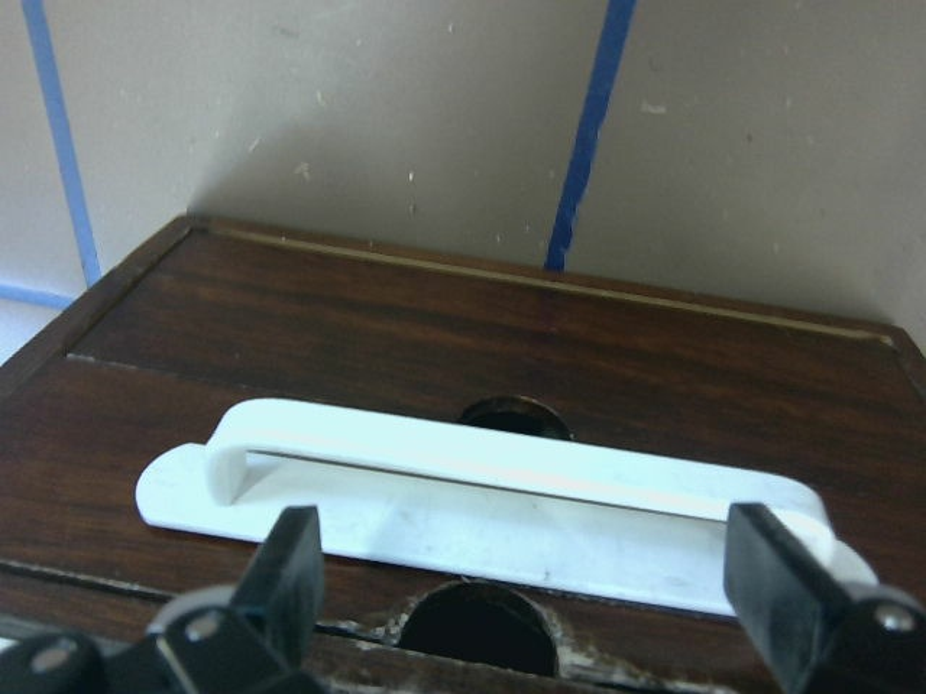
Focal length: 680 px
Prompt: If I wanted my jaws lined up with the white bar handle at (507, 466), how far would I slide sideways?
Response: 3 mm to the left

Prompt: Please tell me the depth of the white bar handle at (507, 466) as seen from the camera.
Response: 172 mm

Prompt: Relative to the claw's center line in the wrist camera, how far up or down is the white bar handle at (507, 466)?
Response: 5 mm up

